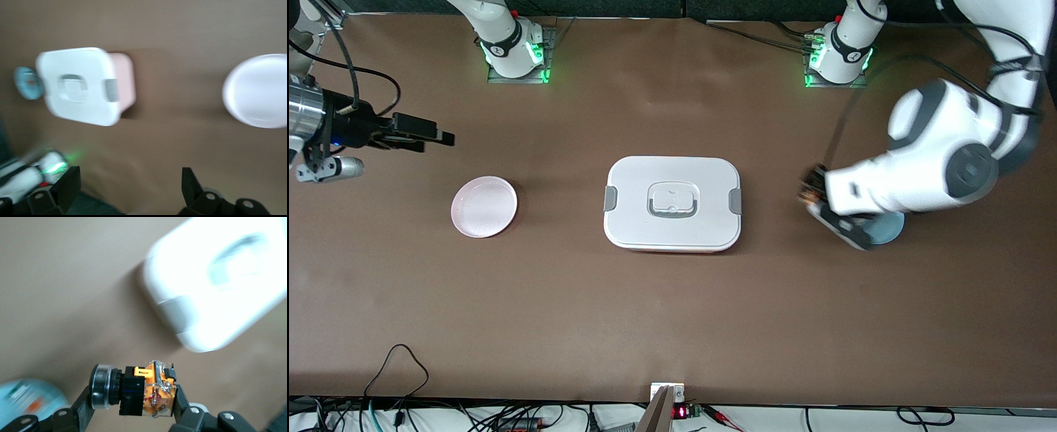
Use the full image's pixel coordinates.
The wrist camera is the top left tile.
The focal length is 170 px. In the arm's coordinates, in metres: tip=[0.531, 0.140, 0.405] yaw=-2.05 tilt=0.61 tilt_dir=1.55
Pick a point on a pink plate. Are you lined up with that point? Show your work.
Pink plate: pixel (258, 92)
Spot straight below the gripper: (215, 83)
Offset right in the image ≈ 0.106 m
Offset up in the image ≈ -0.011 m
Image right, in the arm's axes = (cos(yaw), sin(yaw)) = (cos(-2.05), sin(-2.05)) = (-0.461, -0.887)
Image up, in the arm's axes = (-sin(yaw), cos(yaw)) = (0.887, -0.461)
Move = offset right * image right + offset up * image up = 0.106 * (-0.461, -0.887) + (-0.011) * (0.887, -0.461) = (-0.059, -0.089) m
New position = tip + move = (0.531, 0.140) + (-0.059, -0.089) = (0.472, 0.051) m
Length of the move = sqrt((-0.059)^2 + (-0.089)^2) = 0.107 m
Lined up (within 0.02 m)? 0.107 >= 0.02, so no
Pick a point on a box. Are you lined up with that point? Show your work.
Box: pixel (80, 84)
Spot straight below the gripper: (215, 83)
Offset right in the image ≈ -0.370 m
Offset up in the image ≈ -0.012 m
Image right, in the arm's axes = (cos(yaw), sin(yaw)) = (cos(-2.05), sin(-2.05)) = (-0.461, -0.887)
Image up, in the arm's axes = (-sin(yaw), cos(yaw)) = (0.887, -0.461)
Move = offset right * image right + offset up * image up = -0.370 * (-0.461, -0.887) + (-0.012) * (0.887, -0.461) = (0.160, 0.334) m
New position = tip + move = (0.531, 0.140) + (0.160, 0.334) = (0.691, 0.474) m
Length of the move = sqrt(0.160^2 + 0.334^2) = 0.370 m
Lined up (within 0.02 m)? 0.370 >= 0.02, so no
